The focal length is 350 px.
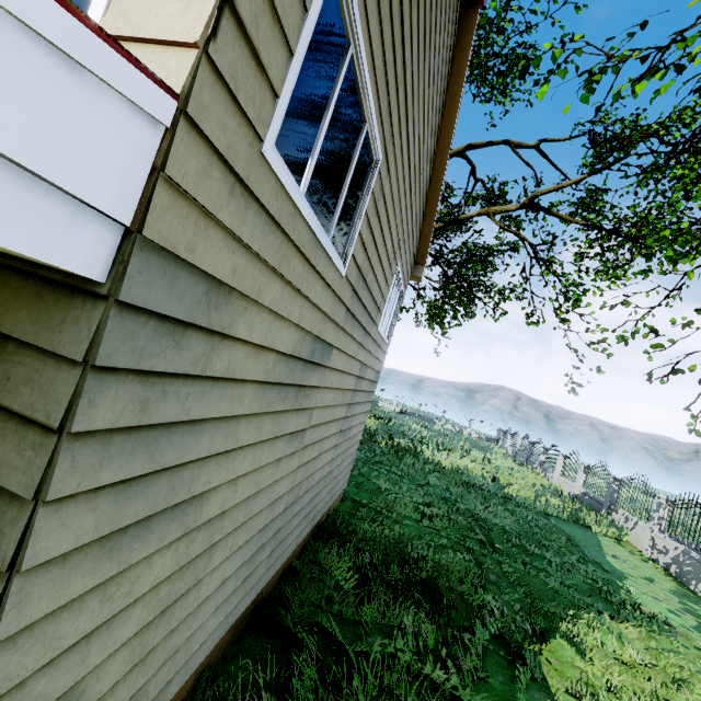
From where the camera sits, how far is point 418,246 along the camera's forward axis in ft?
29.3

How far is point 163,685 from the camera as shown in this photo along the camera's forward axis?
2.47m

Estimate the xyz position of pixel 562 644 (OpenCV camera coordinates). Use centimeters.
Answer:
(341, 474, 564)

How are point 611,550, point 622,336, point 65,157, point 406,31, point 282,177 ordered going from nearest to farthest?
point 65,157 < point 282,177 < point 406,31 < point 611,550 < point 622,336

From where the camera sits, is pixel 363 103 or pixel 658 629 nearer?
pixel 363 103

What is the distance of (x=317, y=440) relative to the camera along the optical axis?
4.66 meters

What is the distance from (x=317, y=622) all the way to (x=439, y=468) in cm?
1308

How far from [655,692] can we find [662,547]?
10529mm

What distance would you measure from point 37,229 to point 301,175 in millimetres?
1732

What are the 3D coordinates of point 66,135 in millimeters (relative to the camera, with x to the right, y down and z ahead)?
(-809, -613, 998)

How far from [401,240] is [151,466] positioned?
18.8 ft

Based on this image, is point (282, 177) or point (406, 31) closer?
point (282, 177)

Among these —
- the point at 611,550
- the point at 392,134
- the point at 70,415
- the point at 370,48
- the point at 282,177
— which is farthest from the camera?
the point at 611,550

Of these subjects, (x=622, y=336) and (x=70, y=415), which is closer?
(x=70, y=415)

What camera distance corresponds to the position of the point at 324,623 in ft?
14.5

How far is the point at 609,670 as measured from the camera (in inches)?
199

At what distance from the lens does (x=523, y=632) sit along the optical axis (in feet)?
18.0

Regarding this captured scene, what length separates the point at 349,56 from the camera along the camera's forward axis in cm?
253

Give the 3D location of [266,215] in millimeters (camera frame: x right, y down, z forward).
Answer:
(-492, -794, 2057)

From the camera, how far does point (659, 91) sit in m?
4.31

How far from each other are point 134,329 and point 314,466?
13.1 feet

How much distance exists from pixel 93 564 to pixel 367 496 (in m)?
8.99

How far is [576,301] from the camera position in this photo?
48.1 feet
